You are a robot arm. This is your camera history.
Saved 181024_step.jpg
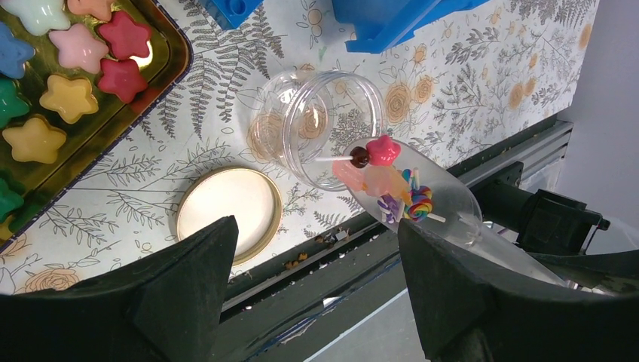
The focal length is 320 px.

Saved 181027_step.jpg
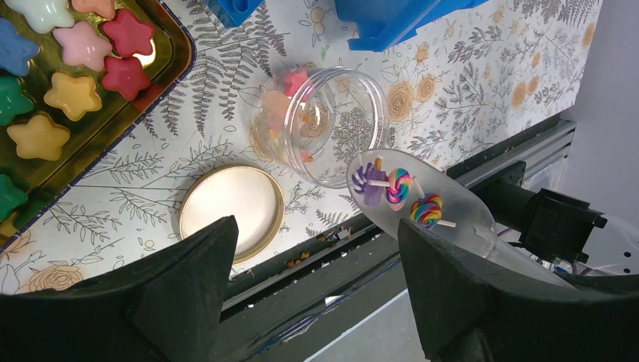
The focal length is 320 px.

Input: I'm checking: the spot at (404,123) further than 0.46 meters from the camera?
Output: no
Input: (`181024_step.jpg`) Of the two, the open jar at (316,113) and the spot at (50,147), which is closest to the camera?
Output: the spot at (50,147)
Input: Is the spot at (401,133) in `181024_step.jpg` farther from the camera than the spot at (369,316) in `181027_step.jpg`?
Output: no
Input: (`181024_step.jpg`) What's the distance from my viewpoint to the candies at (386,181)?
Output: 0.229 meters
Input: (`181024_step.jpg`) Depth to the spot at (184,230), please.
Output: 0.241 meters
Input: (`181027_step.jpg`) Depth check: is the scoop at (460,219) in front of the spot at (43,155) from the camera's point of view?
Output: no
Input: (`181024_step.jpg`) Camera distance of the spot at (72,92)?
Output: 0.162 meters
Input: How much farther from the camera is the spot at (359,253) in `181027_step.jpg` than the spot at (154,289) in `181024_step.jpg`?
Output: 0.303 meters
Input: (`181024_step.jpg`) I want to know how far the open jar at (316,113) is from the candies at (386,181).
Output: 0.091 meters
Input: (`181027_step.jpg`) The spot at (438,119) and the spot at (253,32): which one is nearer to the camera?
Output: the spot at (253,32)
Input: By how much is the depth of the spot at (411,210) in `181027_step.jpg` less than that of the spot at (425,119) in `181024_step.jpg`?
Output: 0.137 meters
